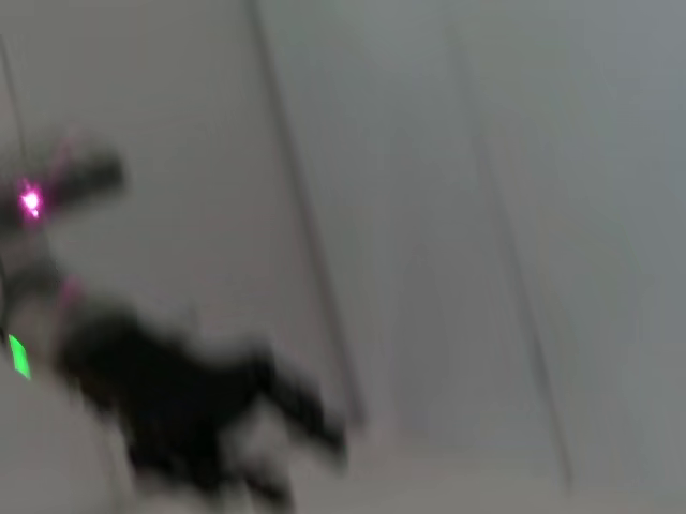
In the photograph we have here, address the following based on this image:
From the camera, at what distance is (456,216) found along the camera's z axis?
0.701 metres

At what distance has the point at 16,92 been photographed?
798 millimetres

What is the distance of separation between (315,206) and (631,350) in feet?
1.696

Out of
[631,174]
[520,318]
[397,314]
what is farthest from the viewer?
[397,314]

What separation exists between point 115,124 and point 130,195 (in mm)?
93

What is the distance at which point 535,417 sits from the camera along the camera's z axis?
2.192ft

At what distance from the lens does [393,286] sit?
824mm

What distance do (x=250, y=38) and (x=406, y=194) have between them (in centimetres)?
37.2

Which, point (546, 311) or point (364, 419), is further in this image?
point (364, 419)

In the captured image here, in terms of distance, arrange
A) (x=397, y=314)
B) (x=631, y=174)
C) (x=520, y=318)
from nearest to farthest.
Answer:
(x=631, y=174)
(x=520, y=318)
(x=397, y=314)

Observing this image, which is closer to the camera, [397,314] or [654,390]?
[654,390]

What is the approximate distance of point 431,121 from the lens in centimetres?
70.0

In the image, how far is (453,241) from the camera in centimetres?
71.3

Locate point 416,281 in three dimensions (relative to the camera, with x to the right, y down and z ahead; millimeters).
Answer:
(80, 27, 786)

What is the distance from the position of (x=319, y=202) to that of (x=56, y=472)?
48.6 centimetres

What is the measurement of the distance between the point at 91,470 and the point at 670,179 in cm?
72.7

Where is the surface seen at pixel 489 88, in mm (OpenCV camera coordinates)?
(132, -162, 619)

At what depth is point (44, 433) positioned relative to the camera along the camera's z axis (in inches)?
31.30

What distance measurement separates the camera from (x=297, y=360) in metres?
0.951

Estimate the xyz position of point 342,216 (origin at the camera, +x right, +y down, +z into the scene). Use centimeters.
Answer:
(-1.1, -5.8, 89.7)

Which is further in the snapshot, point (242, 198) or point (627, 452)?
point (242, 198)

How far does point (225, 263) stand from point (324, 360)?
0.207 m

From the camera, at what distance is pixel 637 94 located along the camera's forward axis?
1.622 feet
